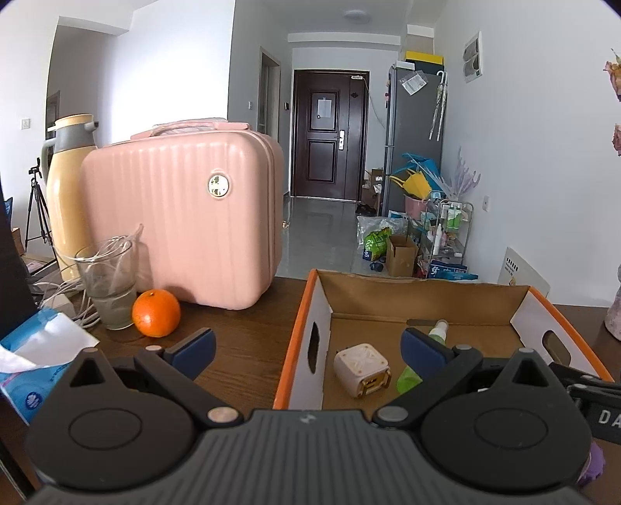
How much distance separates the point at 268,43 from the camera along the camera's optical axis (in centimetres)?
283.7

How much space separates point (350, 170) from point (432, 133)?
6.675 feet

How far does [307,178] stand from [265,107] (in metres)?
1.469

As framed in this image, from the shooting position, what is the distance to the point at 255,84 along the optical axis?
277.1cm

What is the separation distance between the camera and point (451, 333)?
354 mm

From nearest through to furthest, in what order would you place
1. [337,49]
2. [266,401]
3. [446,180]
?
1. [266,401]
2. [446,180]
3. [337,49]

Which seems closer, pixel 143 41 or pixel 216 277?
pixel 216 277

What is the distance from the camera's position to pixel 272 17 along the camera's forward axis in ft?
8.981

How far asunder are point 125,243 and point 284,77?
13.777ft

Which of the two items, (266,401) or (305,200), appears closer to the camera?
(266,401)

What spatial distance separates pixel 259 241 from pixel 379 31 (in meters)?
4.341

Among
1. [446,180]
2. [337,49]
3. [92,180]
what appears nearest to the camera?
[92,180]

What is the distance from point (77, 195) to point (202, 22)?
271.4 cm

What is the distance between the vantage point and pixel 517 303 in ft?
1.149

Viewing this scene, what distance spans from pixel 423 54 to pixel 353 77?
1.757 metres

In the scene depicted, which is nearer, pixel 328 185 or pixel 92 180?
pixel 92 180

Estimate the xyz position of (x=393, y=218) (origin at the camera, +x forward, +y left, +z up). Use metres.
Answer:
(2.701, -0.816, 0.394)

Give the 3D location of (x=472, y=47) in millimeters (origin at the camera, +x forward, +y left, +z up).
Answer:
(1411, -1164, 1504)

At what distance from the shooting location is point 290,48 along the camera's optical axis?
368.6cm

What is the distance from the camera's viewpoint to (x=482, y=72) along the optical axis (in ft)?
4.551

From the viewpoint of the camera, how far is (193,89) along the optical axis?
2225 mm

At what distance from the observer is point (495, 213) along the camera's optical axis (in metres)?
1.383

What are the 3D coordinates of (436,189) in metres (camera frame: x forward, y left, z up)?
(2.128, -1.026, 0.558)
